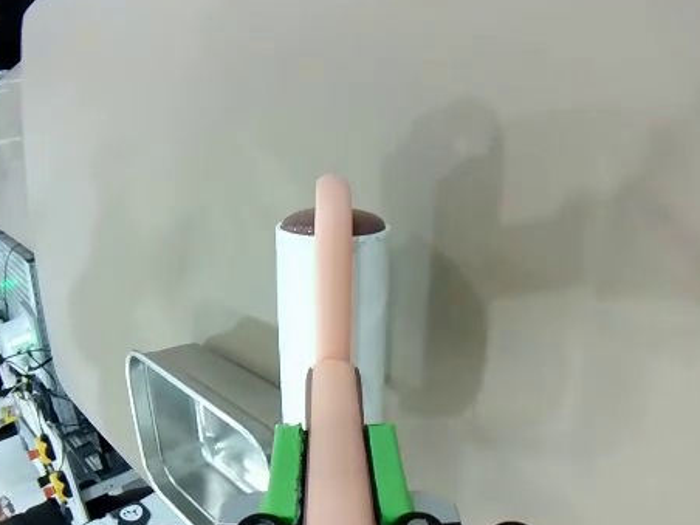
For the pan near (183, 425) and the roller near (335, 313), how much farther from the camera is the first in cm? Round it. Reply in plain English.

About 24 cm further away.

For pixel (13, 115) and pixel (284, 319), how much farther from the camera is the first in cm? Round it. Reply in plain English.

About 118 cm further away.

For pixel (257, 443) and pixel (629, 332), how much farther from the camera is the first in cm? Round it. Reply in plain English.

About 8 cm further away.

For pixel (497, 384) and pixel (674, 299), how much farther from the camera is the first in cm? Round it. Reply in plain English.

About 6 cm further away.

What's the depth to pixel (595, 445) in cm? Round it. Reply in plain English.

20 cm.

In three-dimensional space, how far apart are the roller near (335, 313) and the pan near (183, 425) in cm? Round it. Reply in plain English.

Looks like 29 cm.

Based on this photo, what's the distance between pixel (13, 115) and pixel (595, 445) in cm? Round it. Reply in plain English.

They're about 168 cm apart.

